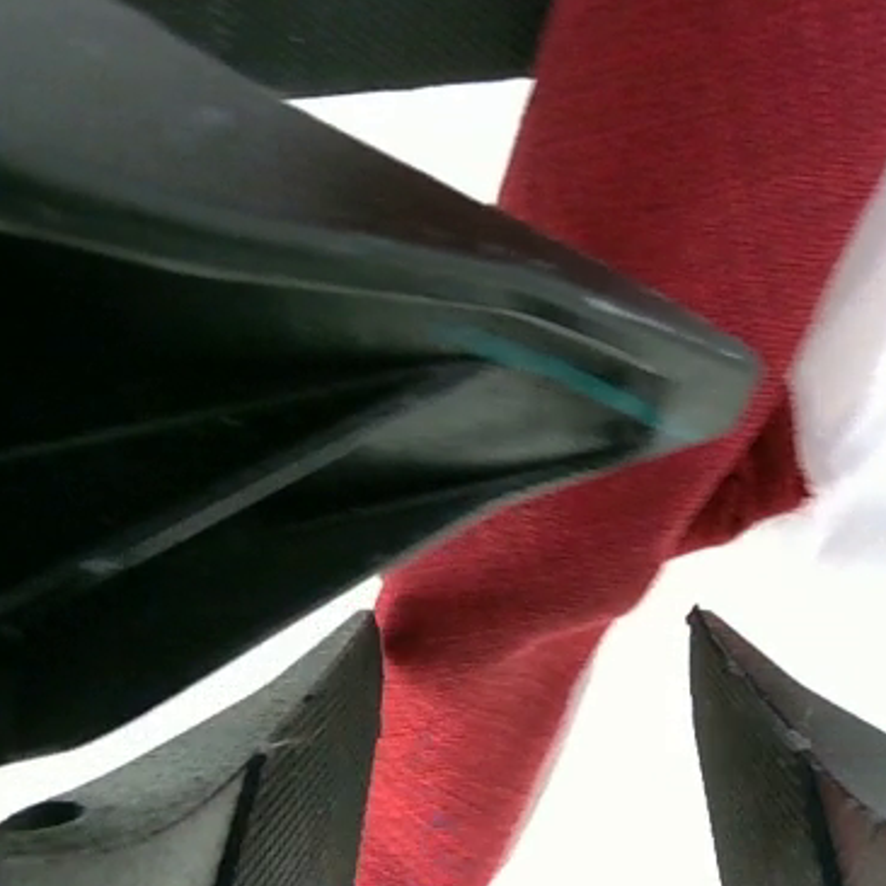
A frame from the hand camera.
How much further along its pointing direction must the tool tip go to reach the level of the cloth at (746, 47)?
Answer:
I'd say 0.030 m.
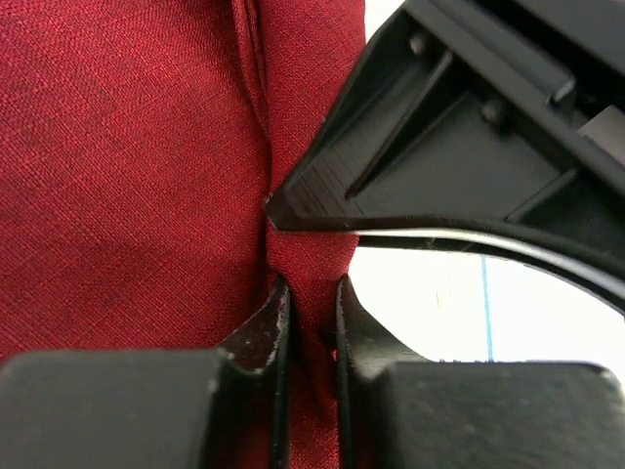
How much further along its pointing direction must the tool tip go to reach the level of the cloth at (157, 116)?
Answer:
I'd say 0.028 m.
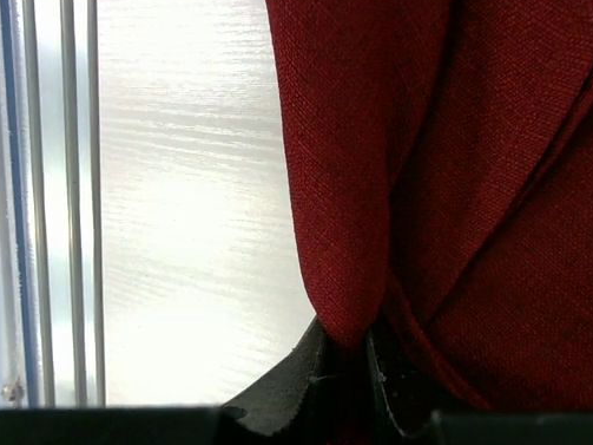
How much further along its pointing direction must the tool tip go to reach the level of the cloth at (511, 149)?
Answer:
I'd say 0.020 m.
